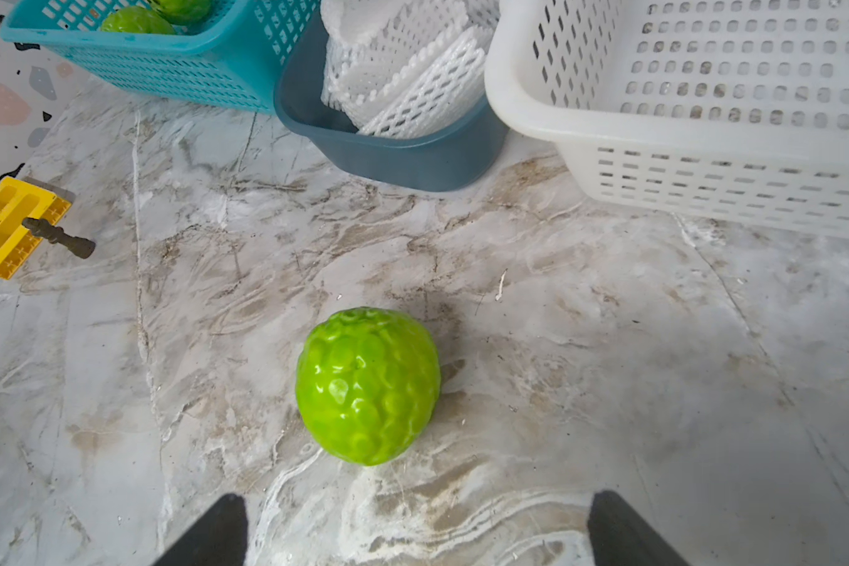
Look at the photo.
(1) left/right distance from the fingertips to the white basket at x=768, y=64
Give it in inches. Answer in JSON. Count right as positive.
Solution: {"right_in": 7.8}
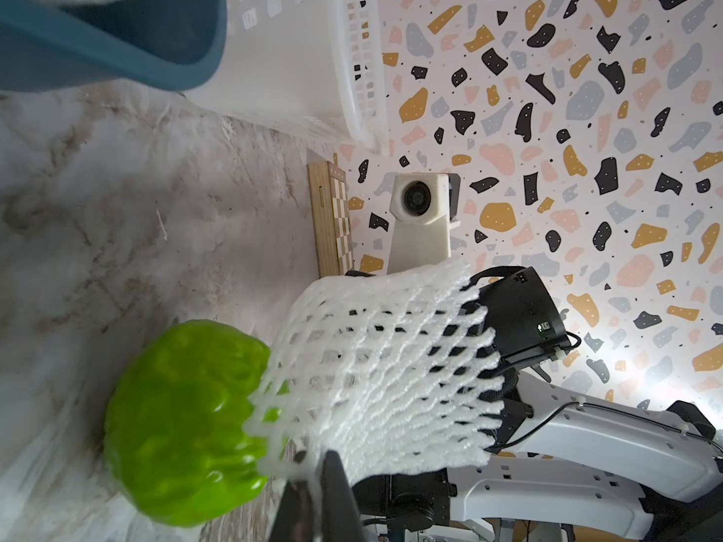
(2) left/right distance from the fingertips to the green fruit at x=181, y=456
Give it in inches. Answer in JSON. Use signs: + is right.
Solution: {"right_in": -1.9}
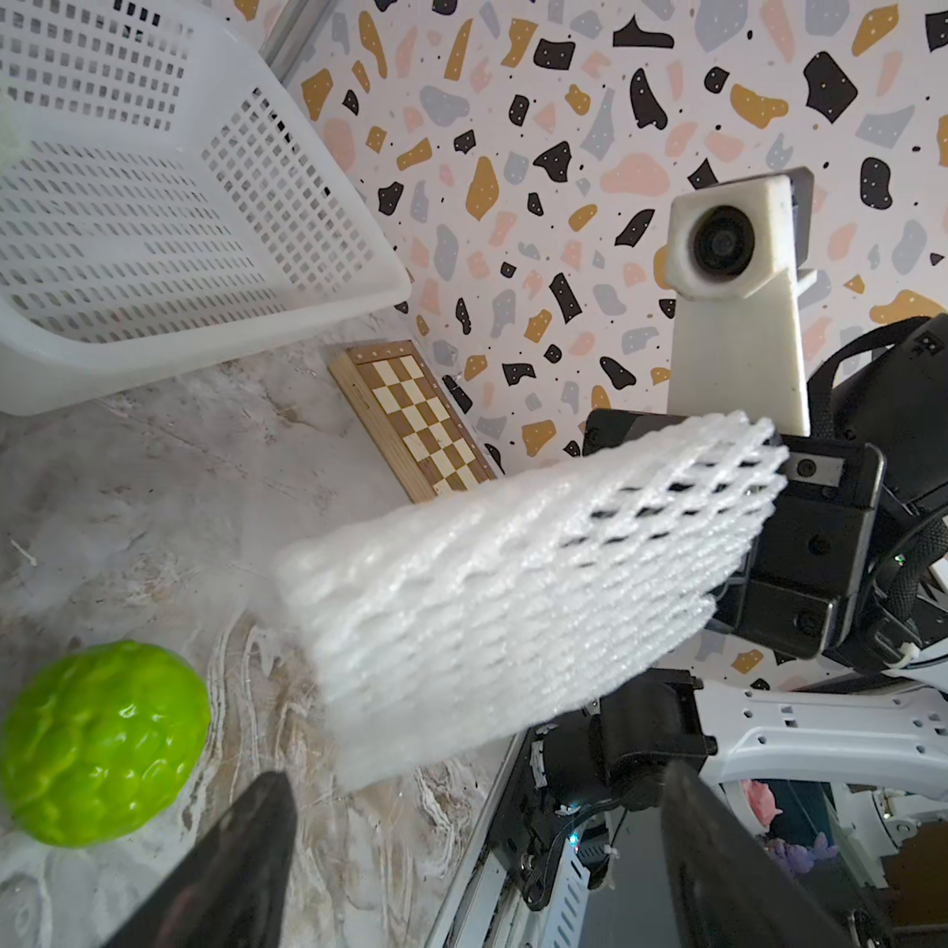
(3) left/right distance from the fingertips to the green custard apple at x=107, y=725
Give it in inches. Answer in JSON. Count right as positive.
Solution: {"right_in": -5.6}
